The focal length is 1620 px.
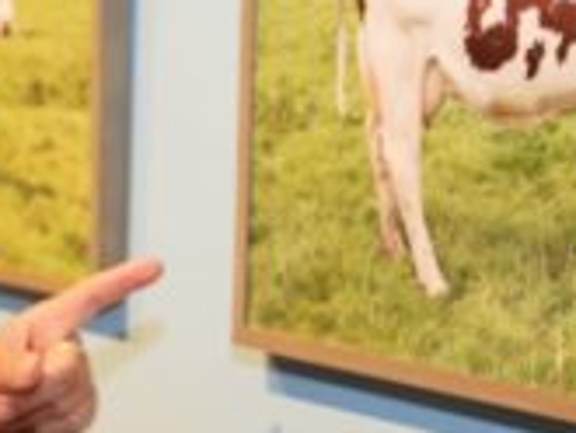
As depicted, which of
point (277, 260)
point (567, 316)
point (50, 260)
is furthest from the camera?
point (50, 260)

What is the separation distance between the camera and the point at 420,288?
92cm

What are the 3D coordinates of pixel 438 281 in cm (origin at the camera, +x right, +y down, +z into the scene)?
(8, 4, 91)

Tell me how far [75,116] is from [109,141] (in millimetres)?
46

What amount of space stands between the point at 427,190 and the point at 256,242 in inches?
5.5

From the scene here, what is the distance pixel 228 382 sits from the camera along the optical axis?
1072 mm

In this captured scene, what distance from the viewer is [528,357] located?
0.86m

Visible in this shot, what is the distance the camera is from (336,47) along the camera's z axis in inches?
37.7

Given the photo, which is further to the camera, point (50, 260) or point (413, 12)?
point (50, 260)

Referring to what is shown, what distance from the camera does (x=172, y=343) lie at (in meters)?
1.11

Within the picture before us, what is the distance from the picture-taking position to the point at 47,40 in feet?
3.85

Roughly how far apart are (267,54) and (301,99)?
0.04 meters

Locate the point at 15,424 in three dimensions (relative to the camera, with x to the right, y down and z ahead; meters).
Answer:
(-0.18, 0.14, 1.05)

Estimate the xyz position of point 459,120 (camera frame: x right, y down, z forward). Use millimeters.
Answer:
(93, -53, 899)

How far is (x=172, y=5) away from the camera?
1.09 metres

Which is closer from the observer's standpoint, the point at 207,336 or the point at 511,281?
the point at 511,281

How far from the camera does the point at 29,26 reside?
3.90 feet

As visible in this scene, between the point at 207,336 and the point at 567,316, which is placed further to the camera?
the point at 207,336

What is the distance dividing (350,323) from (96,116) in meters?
0.27

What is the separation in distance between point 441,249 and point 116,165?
30cm

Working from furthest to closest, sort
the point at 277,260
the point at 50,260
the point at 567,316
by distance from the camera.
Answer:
the point at 50,260 > the point at 277,260 > the point at 567,316

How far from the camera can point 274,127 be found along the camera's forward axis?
994 mm

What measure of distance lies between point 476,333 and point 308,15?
220 millimetres
